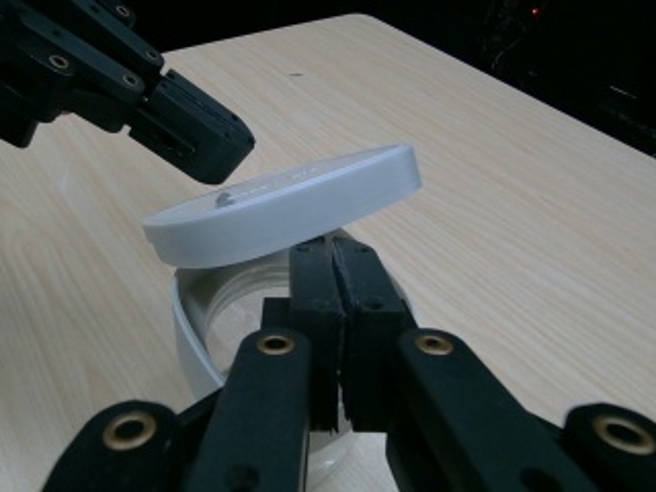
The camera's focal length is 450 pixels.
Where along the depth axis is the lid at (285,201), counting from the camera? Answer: ~9.4 cm.
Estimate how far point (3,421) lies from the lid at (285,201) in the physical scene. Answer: ~19.9 cm.
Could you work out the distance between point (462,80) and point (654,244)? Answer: ~26.4 cm.
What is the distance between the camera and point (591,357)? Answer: ~28.4 cm.
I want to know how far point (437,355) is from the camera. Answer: ~7.0 cm.
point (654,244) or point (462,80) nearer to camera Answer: Point (654,244).
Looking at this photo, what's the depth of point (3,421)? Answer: ~19.5 cm.
